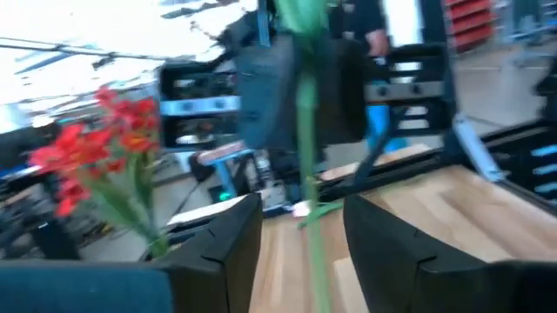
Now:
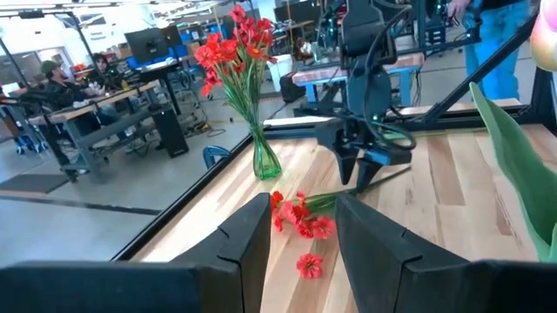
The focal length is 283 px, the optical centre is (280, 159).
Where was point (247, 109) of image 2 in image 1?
[139, 220]
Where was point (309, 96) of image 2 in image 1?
[221, 173]
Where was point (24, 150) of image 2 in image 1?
out of view
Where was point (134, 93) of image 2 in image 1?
[1, 207]
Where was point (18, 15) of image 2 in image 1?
out of view
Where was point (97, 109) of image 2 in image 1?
out of view
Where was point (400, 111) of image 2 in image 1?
[323, 176]
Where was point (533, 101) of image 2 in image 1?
[445, 143]
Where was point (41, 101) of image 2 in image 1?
out of view
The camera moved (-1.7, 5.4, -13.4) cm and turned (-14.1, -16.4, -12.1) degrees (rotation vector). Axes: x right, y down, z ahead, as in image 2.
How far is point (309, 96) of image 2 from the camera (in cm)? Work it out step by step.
Same point in image 1: (221, 173)
Lens distortion: small
Corrected for the turn = (221, 173) rotated by (14.1, 16.4, 12.1) degrees = (308, 99)
Shift in y = 99 - 96 = 3 px, too small to triangulate
Depth by eye ≈ 201.0 cm
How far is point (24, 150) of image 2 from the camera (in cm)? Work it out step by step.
Same point in image 1: out of view, so can't triangulate
Depth by eye ≈ 497.2 cm
